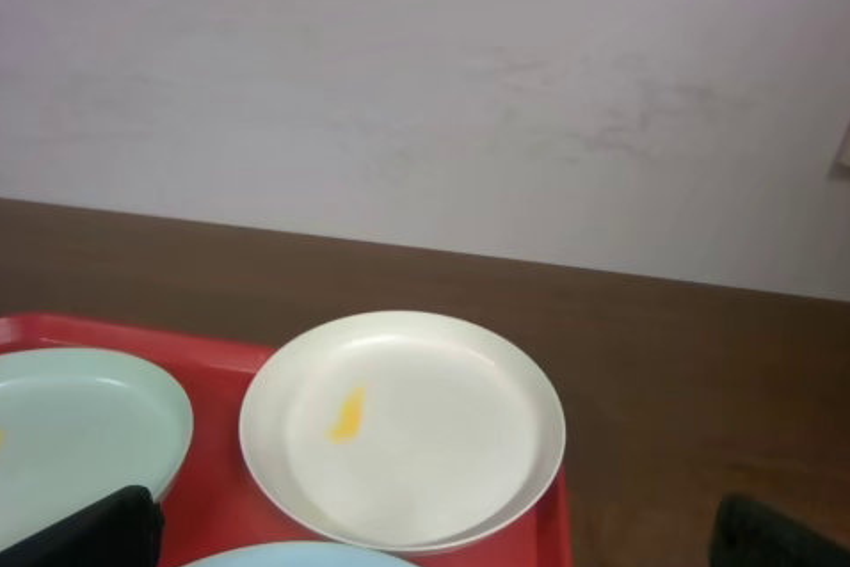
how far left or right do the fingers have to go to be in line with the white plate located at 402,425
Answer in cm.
left: 2.0
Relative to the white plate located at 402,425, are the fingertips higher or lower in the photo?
lower
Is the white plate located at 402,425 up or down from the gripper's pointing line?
down
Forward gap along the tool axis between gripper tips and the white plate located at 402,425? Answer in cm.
22.1
